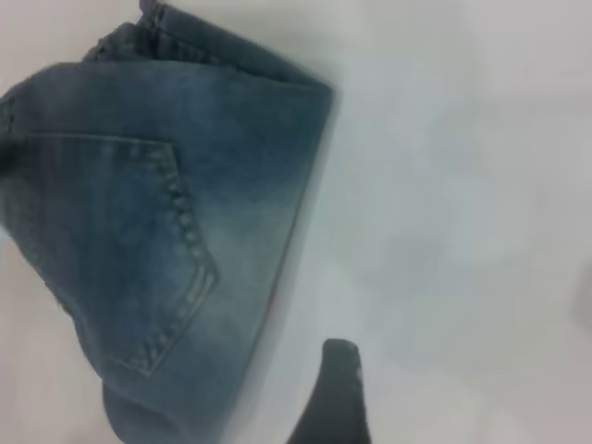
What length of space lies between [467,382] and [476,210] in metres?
0.075

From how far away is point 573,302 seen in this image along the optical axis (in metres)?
0.217

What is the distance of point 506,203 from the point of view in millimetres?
232

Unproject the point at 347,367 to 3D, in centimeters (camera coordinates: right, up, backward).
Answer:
(1.1, -2.7, -11.0)

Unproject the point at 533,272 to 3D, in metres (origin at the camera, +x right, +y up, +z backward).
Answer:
(0.097, -0.018, -0.227)

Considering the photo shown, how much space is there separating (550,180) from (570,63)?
0.044m

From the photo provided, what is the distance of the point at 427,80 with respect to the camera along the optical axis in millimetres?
250

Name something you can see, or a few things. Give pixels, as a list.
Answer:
- pants (157, 232)

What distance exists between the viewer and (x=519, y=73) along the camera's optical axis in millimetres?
226

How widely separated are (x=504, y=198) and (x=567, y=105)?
42mm

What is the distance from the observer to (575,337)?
8.52 inches

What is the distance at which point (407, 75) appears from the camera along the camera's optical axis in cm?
25.5

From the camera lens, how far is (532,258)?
0.226 metres

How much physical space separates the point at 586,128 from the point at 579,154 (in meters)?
0.010

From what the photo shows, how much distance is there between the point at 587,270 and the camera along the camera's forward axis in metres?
0.212
